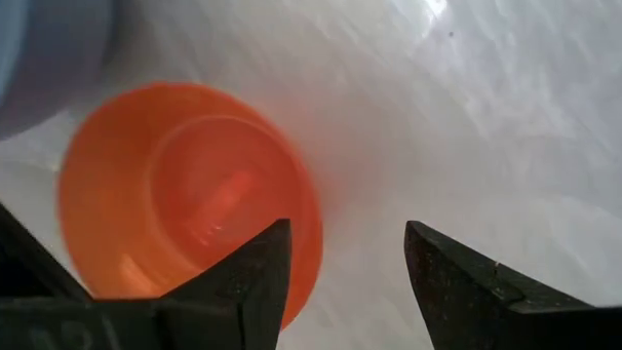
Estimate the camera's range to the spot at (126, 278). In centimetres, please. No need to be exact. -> 17cm
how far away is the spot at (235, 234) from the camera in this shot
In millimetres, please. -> 181mm
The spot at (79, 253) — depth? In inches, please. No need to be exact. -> 6in
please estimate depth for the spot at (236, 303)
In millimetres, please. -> 58mm
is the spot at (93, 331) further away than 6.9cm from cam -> Nope
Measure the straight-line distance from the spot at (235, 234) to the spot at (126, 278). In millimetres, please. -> 60mm
